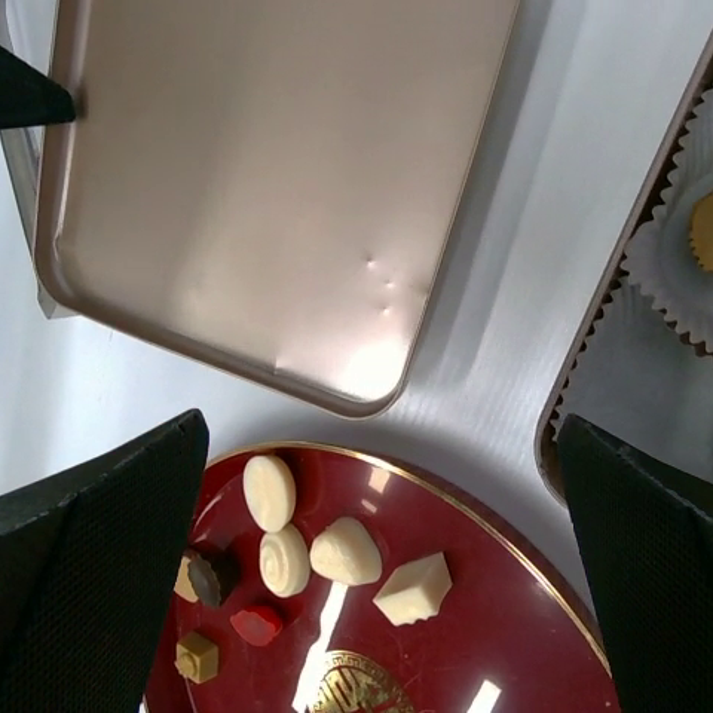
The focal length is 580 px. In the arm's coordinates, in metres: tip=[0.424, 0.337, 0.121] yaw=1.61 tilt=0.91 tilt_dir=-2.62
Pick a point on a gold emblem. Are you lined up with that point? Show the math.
Gold emblem: at (357, 684)
Spot straight below the gripper: (512, 381)
Offset right in the image ≈ -0.078 m
Offset up in the image ≈ -0.162 m
Image right, in the arm's axes = (cos(yaw), sin(yaw)) = (cos(1.61), sin(1.61)) = (-0.039, 0.999)
Image up, in the arm's axes = (-sin(yaw), cos(yaw)) = (-0.999, -0.039)
Move = offset right · image right + offset up · image up = -0.078 · (-0.039, 0.999) + (-0.162) · (-0.999, -0.039) = (0.165, -0.072) m
Goal = tip + move = (0.424, 0.337) + (0.165, -0.072) = (0.589, 0.265) m
Length of the move = √(0.165² + (-0.072)²) = 0.180 m
Lined up (within 0.02 m)? 0.180 ≥ 0.02, so no
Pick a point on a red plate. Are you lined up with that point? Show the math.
Red plate: at (510, 646)
Spot straight below the gripper: (512, 381)
Offset right in the image ≈ 0.001 m
Offset up in the image ≈ -0.115 m
Image right, in the arm's axes = (cos(yaw), sin(yaw)) = (cos(1.61), sin(1.61)) = (-0.039, 0.999)
Image up, in the arm's axes = (-sin(yaw), cos(yaw)) = (-0.999, -0.039)
Move = offset right · image right + offset up · image up = 0.001 · (-0.039, 0.999) + (-0.115) · (-0.999, -0.039) = (0.115, 0.005) m
Goal = tip + move = (0.424, 0.337) + (0.115, 0.005) = (0.539, 0.342) m
Length of the move = √(0.115² + 0.005²) = 0.115 m
Lined up (within 0.02 m)? 0.115 ≥ 0.02, so no
